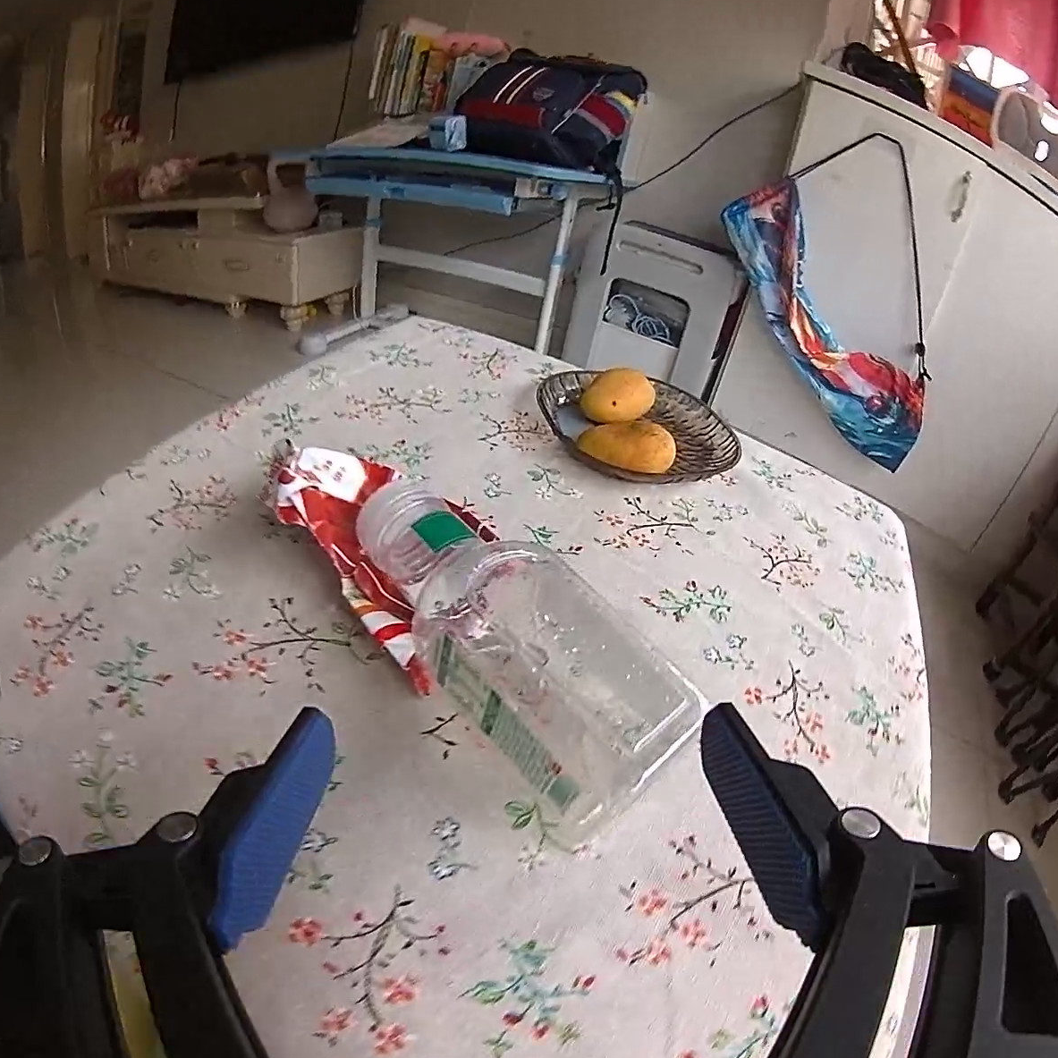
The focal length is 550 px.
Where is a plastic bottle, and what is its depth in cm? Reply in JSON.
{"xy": [564, 689], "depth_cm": 17.2}
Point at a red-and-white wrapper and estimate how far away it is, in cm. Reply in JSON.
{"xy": [317, 486], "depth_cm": 23.4}
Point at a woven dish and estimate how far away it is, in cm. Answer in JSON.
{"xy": [708, 446], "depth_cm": 39.1}
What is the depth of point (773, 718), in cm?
24.0
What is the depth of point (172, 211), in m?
1.459
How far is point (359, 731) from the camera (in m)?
0.208
